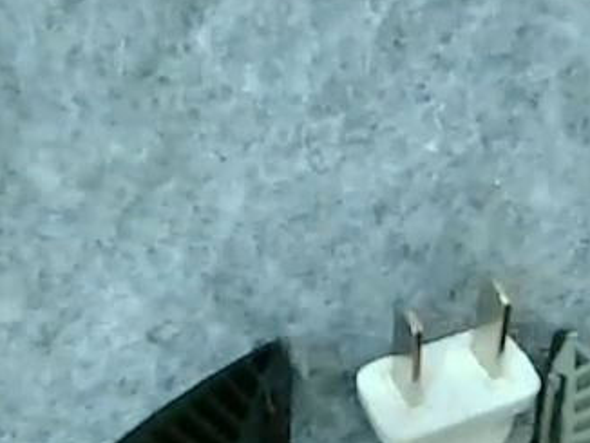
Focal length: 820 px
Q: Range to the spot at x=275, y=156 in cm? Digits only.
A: 10.1
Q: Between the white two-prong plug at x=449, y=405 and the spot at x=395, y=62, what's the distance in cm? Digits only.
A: 4.8
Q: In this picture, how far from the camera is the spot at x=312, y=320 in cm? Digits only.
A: 11.4
